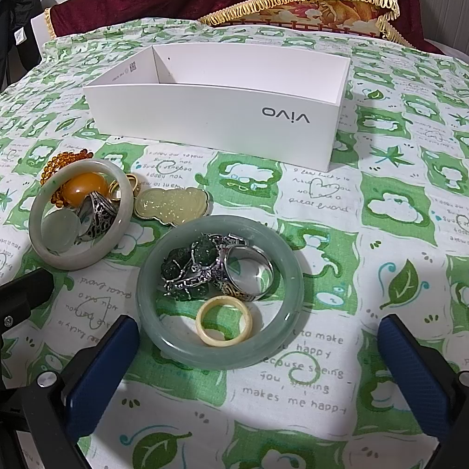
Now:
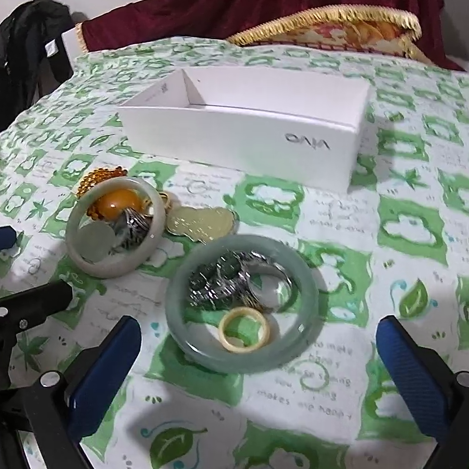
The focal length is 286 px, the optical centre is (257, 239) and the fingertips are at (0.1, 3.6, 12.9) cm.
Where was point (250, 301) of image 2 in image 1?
[229, 288]
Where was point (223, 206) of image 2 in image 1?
[195, 186]
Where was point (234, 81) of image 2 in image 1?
[206, 57]
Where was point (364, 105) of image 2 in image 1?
[344, 80]
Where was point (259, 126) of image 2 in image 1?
[234, 101]
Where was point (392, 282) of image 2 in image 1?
[380, 263]
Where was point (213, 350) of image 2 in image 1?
[191, 345]
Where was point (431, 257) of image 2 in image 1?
[418, 237]
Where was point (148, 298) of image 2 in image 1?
[118, 290]
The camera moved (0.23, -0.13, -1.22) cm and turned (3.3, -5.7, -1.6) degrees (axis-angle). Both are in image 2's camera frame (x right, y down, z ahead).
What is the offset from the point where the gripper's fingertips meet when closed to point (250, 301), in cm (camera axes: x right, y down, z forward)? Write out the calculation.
Same point in image 1: (229, 288)
Lens distortion: small
Corrected for the turn = (229, 288) rotated by (-3.3, 5.7, 1.6) degrees = (256, 304)
Disparity in x = 256 − 250 = 6 px, too small to triangulate
Estimated depth ≈ 12.8 cm
Right of the camera = (x − centre x) × depth ÷ focal length = (250 − 257) × 12.8 ÷ 286 = -0.3 cm
Down from the camera = (y − centre y) × depth ÷ focal length = (301 − 239) × 12.8 ÷ 286 = 2.8 cm
Offset = (right, down, depth) − fingertips = (-0.3, 2.8, 12.8) − (0.1, 3.6, 12.9) = (-0.4, -0.8, -0.1) cm
Between the fingers? yes
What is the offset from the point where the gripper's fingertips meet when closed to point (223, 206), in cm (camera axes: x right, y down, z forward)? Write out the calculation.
Same point in image 1: (195, 186)
Lens distortion: small
Corrected for the turn = (195, 186) rotated by (-3.3, 5.7, 1.6) degrees = (226, 202)
Disparity in y = 202 − 206 = -4 px, too small to triangulate
Estimated depth ≈ 17.6 cm
Right of the camera = (x − centre x) × depth ÷ focal length = (223 − 257) × 17.6 ÷ 286 = -2.1 cm
Down from the camera = (y − centre y) × depth ÷ focal length = (206 − 239) × 17.6 ÷ 286 = -2.0 cm
Offset = (right, down, depth) − fingertips = (-2.1, -2.0, 17.6) − (0.1, 3.6, 12.9) = (-2.2, -5.6, 4.7) cm
Between the fingers? no
